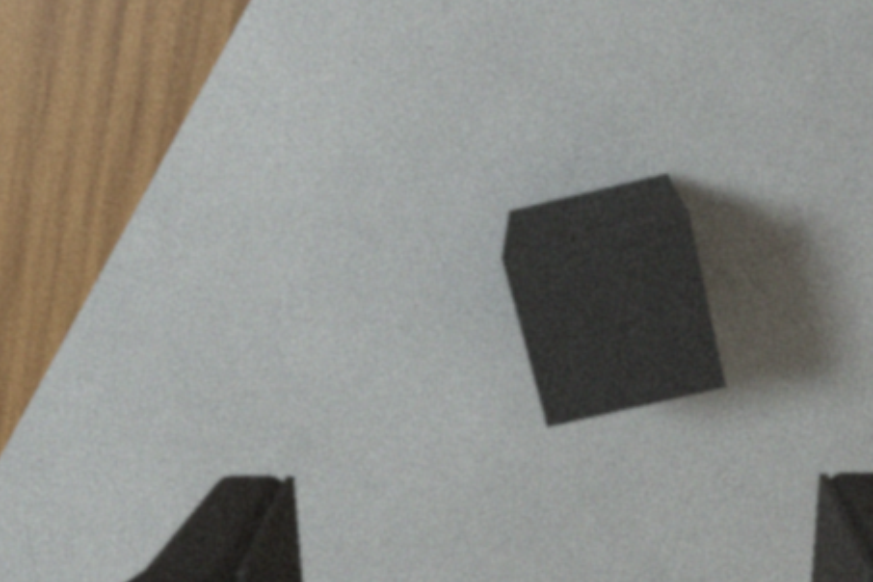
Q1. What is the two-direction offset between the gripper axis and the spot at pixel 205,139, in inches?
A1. Left by 3.4 inches, up by 0.9 inches.

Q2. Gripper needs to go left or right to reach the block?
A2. Right.

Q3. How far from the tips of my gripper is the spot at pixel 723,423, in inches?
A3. 6.4 inches.

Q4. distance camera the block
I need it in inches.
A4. 8.8 inches.

